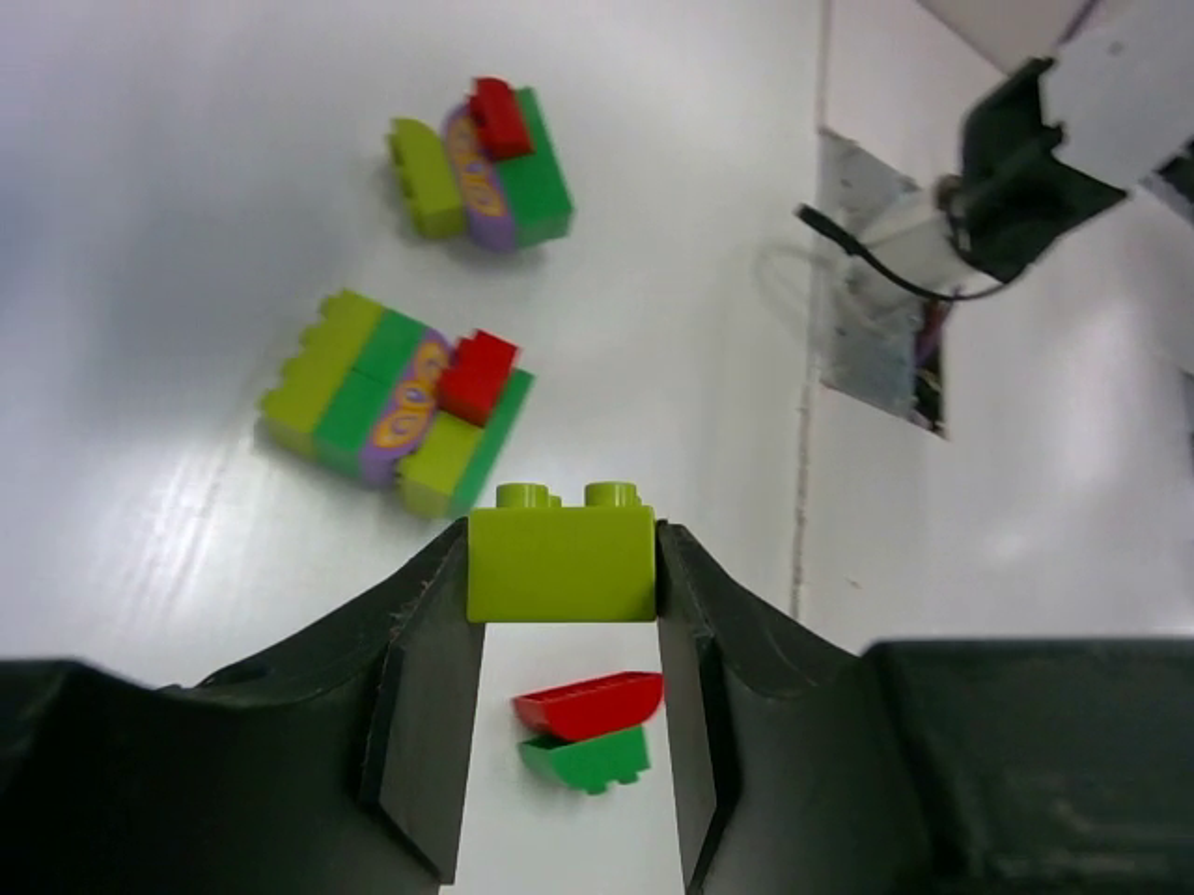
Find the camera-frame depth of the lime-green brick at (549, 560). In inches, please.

4.8

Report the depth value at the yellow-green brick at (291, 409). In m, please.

0.274

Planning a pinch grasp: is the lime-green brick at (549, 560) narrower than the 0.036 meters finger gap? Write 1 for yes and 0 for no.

1

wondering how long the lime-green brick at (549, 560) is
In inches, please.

1.3

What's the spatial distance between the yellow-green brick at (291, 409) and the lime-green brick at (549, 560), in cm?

19.0

